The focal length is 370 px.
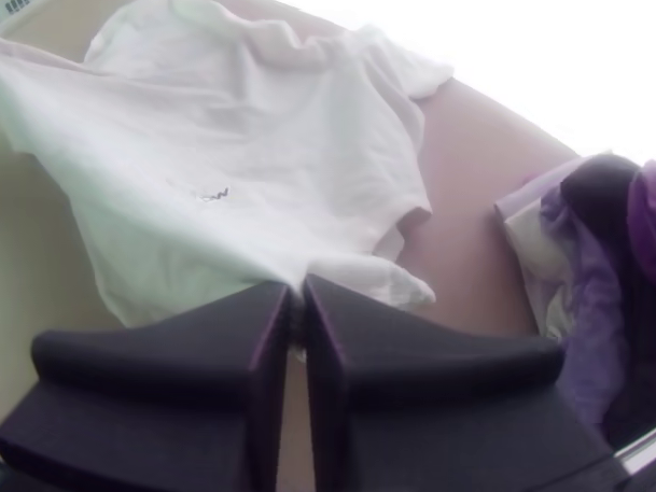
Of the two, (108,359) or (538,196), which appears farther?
(538,196)

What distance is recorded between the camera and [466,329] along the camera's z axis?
0.325 meters

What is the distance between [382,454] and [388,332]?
2.5cm

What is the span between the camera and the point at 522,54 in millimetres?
491

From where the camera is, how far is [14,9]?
626 millimetres

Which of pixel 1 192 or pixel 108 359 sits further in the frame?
pixel 1 192

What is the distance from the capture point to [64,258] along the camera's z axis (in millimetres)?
311

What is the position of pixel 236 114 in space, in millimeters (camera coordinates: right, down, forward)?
(-97, -139, 368)

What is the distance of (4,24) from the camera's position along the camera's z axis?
439 millimetres

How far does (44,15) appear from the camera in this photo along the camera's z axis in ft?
1.597

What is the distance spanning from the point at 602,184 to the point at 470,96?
27.2 centimetres

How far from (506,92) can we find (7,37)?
971mm

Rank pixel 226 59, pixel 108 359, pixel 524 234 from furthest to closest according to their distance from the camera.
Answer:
1. pixel 226 59
2. pixel 524 234
3. pixel 108 359

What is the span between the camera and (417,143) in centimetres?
39.8

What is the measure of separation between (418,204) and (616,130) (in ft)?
1.537

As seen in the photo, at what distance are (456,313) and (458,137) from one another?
21.7 cm

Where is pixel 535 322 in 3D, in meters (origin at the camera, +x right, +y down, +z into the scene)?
(0.211, 0.085, 0.331)

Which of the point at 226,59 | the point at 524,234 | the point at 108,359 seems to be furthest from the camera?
the point at 226,59

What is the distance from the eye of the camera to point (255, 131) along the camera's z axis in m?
0.364

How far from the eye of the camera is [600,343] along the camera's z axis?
0.221 metres

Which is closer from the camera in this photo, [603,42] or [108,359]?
[108,359]

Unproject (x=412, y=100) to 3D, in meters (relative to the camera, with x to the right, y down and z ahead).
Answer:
(0.108, -0.178, 0.429)

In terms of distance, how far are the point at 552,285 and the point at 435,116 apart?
0.248 metres
